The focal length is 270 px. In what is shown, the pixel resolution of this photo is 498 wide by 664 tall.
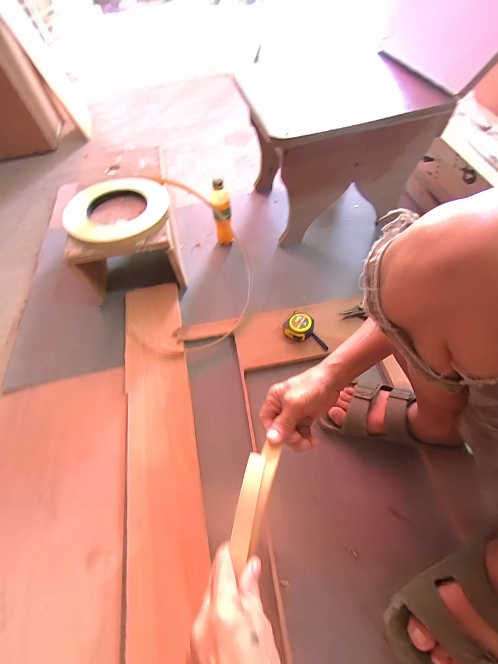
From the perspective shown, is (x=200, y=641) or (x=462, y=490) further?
(x=462, y=490)

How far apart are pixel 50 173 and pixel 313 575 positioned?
1.625m

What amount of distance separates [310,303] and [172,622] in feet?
2.186

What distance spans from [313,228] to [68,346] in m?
0.775

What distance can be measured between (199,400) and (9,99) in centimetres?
156.2

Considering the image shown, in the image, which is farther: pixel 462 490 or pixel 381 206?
pixel 381 206

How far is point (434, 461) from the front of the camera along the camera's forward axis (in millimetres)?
476

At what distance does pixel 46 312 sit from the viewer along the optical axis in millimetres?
729

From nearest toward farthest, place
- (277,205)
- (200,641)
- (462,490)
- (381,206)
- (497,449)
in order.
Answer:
(200,641), (497,449), (462,490), (381,206), (277,205)

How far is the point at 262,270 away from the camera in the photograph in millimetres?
744

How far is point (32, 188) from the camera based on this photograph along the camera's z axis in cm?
117.5

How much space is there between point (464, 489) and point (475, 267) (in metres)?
0.462

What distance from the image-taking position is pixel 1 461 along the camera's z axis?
583mm

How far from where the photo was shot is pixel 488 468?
0.341m

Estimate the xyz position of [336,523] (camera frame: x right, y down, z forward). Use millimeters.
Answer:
(155, 342, 488)

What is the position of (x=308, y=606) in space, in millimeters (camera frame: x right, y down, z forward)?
(95, 433, 432)

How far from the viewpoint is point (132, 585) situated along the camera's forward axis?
44.2cm

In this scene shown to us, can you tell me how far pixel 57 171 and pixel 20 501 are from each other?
125.7 cm

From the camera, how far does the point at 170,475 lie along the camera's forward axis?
53.4cm

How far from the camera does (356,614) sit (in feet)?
1.404

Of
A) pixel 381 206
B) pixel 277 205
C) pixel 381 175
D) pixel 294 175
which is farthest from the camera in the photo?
pixel 277 205

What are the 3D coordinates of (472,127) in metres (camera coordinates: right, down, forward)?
(0.604, -0.552, 0.738)

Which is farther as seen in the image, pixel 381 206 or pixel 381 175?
pixel 381 206
